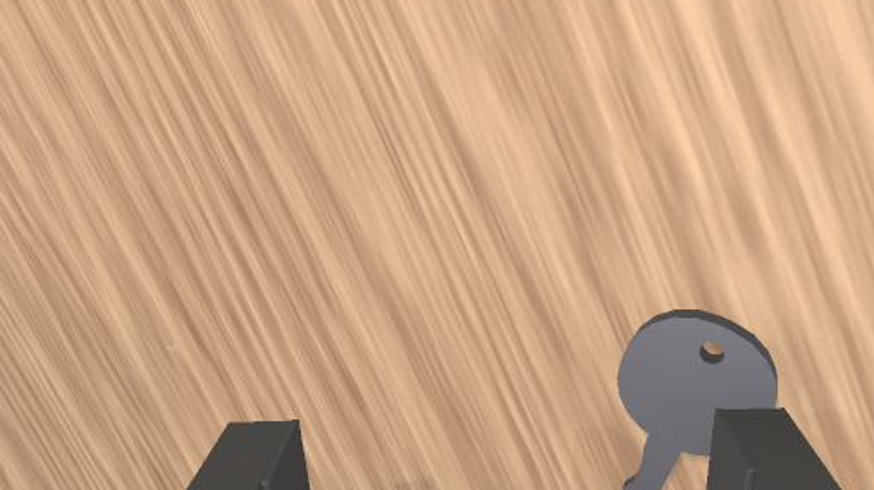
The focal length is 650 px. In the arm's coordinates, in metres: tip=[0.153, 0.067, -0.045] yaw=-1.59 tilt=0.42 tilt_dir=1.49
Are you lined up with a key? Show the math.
Key: pixel (683, 398)
Where the gripper would land: (558, 390)
Error right in the picture ≈ 0.024 m
Error up in the picture ≈ 0.006 m
Picture right, in the arm's axes = (cos(yaw), sin(yaw)) = (cos(-1.59), sin(-1.59)) = (-0.019, -1.000)
Picture up, in the arm's axes = (-sin(yaw), cos(yaw)) = (1.000, -0.019)
Move = error right × picture right + error up × picture up = 0.024 × (-0.019, -1.000) + 0.006 × (1.000, -0.019) = (0.006, -0.024) m
Target = tip + move = (0.153, 0.067) + (0.006, -0.024) = (0.159, 0.043) m
Length of the move = √(0.006² + (-0.024)²) = 0.025 m
Lined up (within 0.02 m)? 0.025 ≥ 0.02, so no
